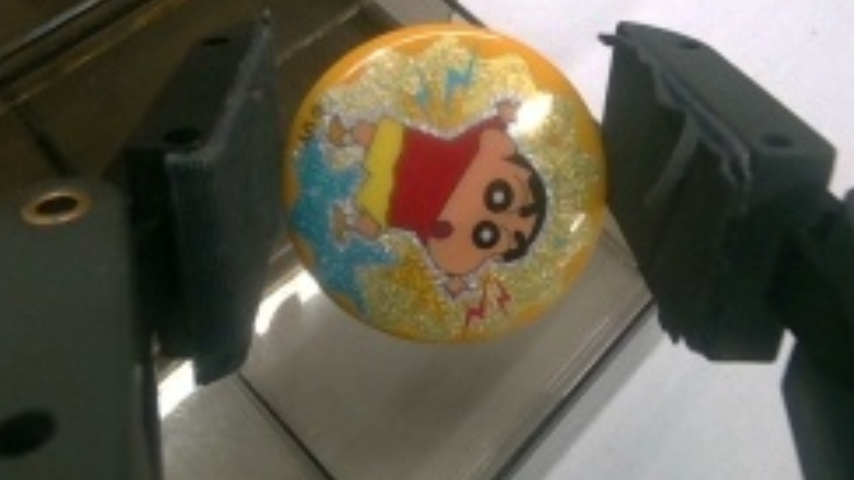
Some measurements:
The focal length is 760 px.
For my lab report, what is the width of the round yellow badge at <446, 145>?
[A] 15 centimetres
[B] 27 centimetres
[C] 4 centimetres
[D] 8 centimetres
-> C
